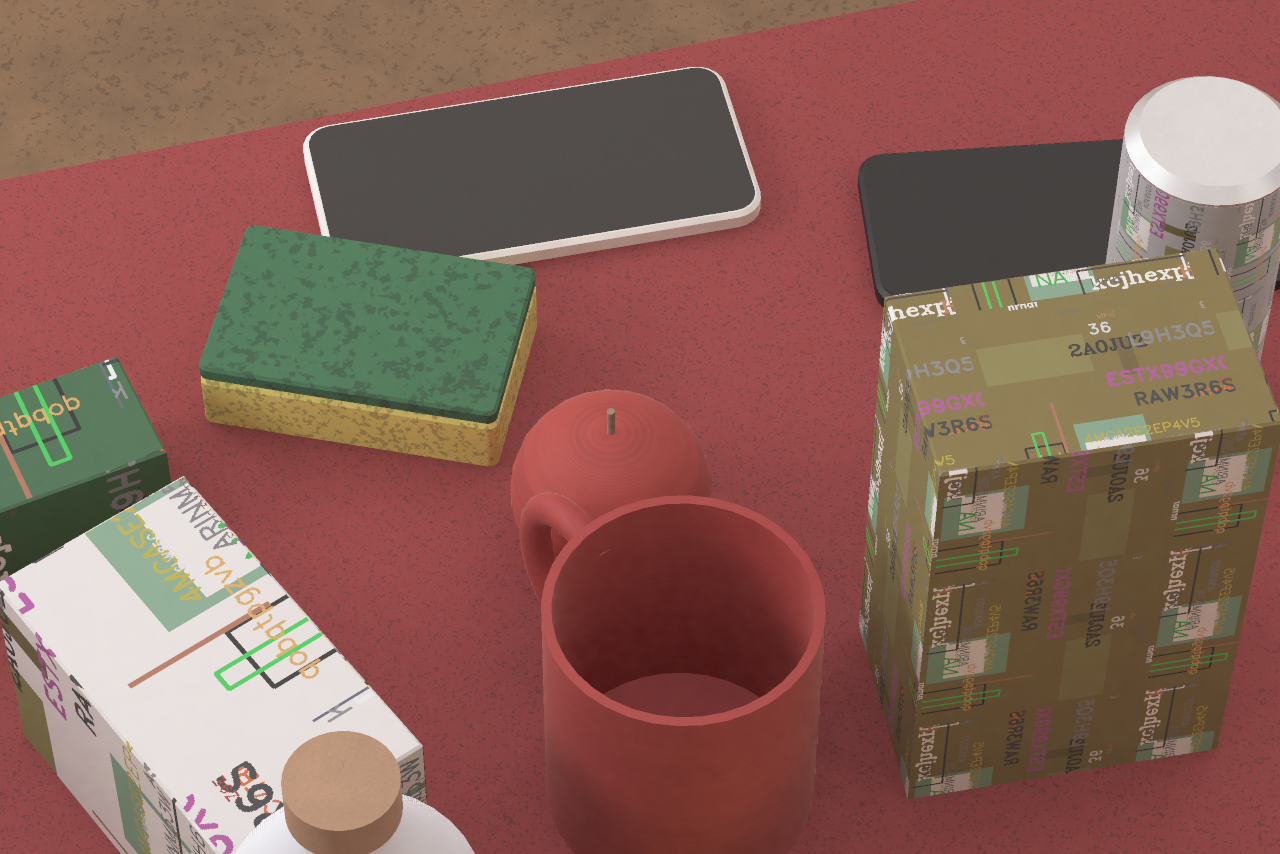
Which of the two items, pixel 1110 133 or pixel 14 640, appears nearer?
pixel 14 640

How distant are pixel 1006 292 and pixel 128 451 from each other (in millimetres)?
292

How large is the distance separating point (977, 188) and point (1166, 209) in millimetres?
166

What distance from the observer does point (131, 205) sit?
4.489 feet

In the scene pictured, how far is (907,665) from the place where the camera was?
1184 mm

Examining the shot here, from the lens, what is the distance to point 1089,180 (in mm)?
1366

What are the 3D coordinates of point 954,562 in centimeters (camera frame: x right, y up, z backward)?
(8.8, -3.8, -112.6)

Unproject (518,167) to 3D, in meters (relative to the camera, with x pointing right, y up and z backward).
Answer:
(-0.041, 0.088, -1.368)

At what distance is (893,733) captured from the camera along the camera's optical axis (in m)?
1.225

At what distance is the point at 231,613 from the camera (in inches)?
45.82

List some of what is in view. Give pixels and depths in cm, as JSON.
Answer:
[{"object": "sponge", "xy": [370, 345], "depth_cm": 129.2}, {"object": "box", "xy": [1062, 519], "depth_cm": 112.0}]

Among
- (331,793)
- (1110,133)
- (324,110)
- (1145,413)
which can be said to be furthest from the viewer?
(324,110)

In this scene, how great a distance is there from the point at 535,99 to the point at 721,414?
0.483 feet

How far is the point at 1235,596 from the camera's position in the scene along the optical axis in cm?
116.7

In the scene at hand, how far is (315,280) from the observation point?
1.309 m

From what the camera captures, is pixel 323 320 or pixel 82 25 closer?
pixel 323 320

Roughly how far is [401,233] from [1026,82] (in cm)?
22.9

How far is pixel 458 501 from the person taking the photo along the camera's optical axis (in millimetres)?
1289
